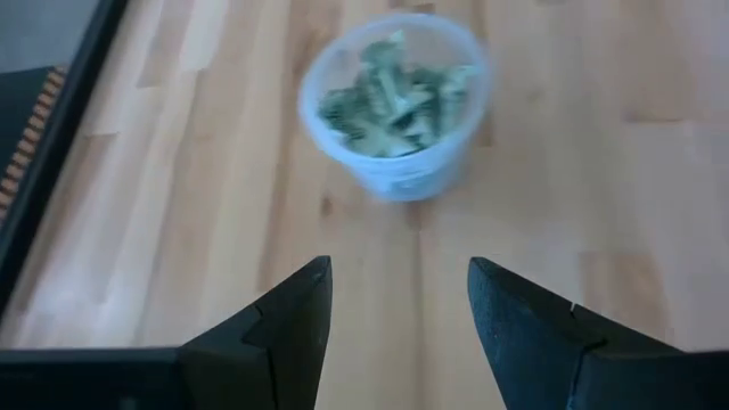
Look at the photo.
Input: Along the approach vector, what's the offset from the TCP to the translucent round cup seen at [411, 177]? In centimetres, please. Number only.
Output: 10.5
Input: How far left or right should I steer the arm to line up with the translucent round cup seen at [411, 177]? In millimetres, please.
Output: right by 14
